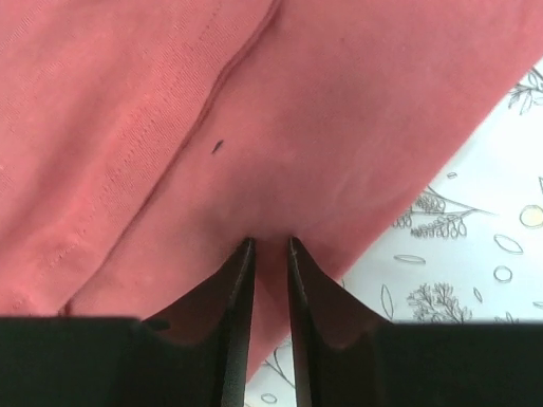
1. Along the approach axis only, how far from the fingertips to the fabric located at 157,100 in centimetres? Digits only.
2.3
